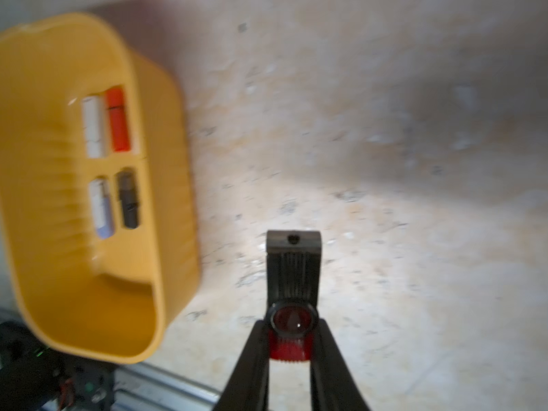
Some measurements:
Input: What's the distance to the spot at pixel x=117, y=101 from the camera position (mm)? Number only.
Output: 221
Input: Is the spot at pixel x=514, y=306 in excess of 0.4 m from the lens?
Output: No
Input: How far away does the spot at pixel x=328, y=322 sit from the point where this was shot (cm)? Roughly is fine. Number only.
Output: 21
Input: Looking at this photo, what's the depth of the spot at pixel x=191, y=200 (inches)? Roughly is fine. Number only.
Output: 9
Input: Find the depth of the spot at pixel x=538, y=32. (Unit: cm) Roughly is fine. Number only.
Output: 14
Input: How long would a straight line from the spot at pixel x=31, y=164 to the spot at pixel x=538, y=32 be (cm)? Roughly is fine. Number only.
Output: 40
